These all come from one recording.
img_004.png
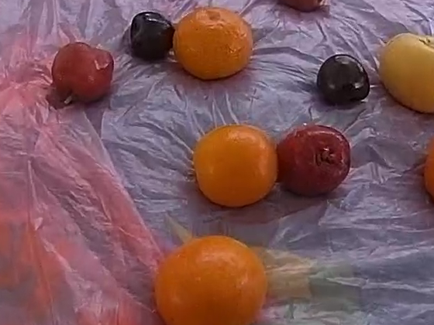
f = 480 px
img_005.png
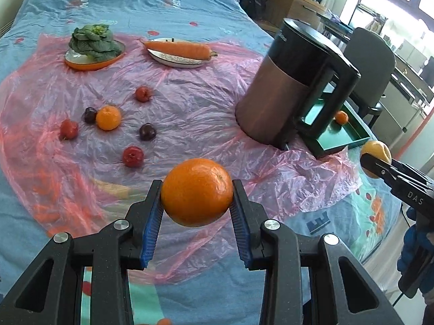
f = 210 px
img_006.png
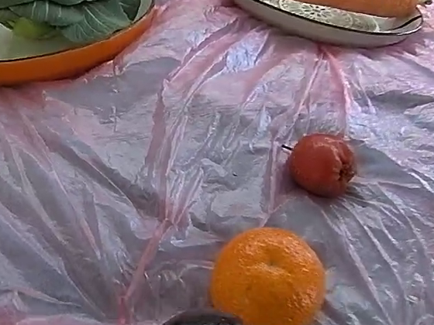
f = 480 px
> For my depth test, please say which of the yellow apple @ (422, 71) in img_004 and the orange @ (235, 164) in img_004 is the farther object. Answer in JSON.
{"result": "yellow apple"}
